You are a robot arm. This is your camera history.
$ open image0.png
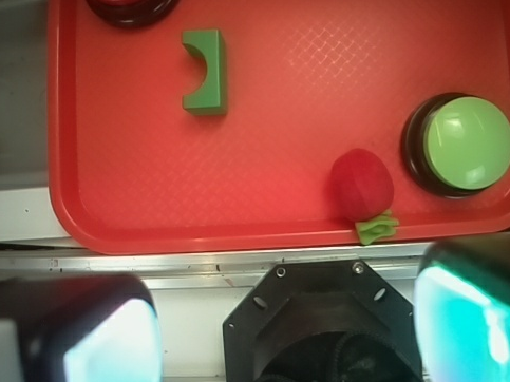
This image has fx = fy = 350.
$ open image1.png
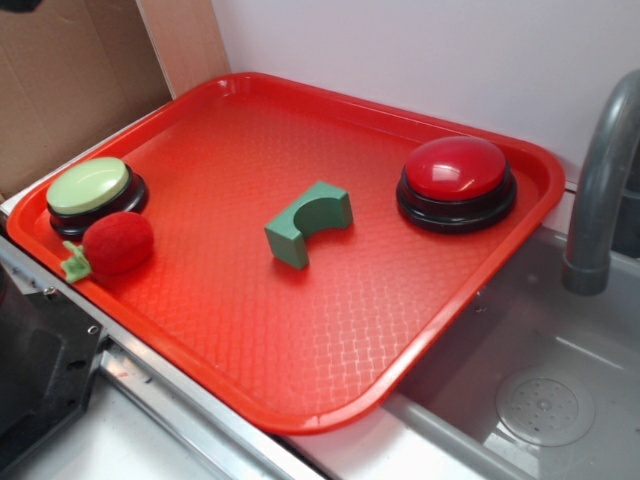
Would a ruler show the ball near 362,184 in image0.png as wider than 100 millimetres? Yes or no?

No.

